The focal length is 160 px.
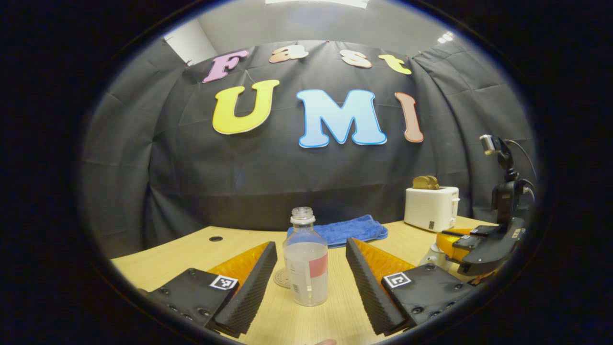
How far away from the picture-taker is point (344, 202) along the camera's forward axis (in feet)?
1.952

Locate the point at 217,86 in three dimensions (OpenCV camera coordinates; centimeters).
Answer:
(-52.0, -59.0, 63.4)

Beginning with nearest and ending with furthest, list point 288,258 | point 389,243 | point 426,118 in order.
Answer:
point 288,258 < point 389,243 < point 426,118

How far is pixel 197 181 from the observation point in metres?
0.609

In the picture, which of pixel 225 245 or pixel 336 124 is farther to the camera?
pixel 336 124

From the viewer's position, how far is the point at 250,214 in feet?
2.002

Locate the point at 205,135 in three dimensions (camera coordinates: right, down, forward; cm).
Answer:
(-50.0, -22.7, 61.7)

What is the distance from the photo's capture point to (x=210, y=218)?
0.615m

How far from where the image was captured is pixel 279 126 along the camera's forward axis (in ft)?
1.986

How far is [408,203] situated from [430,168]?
0.264 metres

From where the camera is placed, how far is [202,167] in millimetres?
611

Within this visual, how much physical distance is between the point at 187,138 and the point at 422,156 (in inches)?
47.81

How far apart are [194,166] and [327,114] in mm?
685

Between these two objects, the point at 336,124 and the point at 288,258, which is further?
the point at 336,124

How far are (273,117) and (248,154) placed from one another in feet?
0.688

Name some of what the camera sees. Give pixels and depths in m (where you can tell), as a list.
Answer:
- white teapot (432, 256)
- round coaster (278, 278): 0.265 m

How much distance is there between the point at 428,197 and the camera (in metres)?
0.402

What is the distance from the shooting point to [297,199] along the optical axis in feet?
1.956
